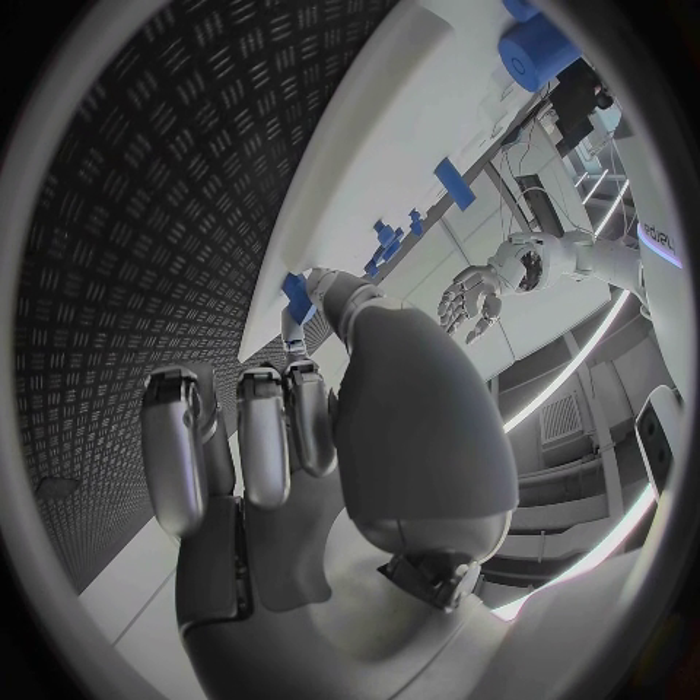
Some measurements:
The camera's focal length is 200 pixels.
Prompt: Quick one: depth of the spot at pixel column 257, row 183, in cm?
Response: 6.3

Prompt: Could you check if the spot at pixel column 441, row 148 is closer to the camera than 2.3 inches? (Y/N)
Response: N

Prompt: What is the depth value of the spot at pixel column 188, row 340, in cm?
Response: 9.5

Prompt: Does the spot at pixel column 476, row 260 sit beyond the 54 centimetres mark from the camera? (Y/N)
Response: Y

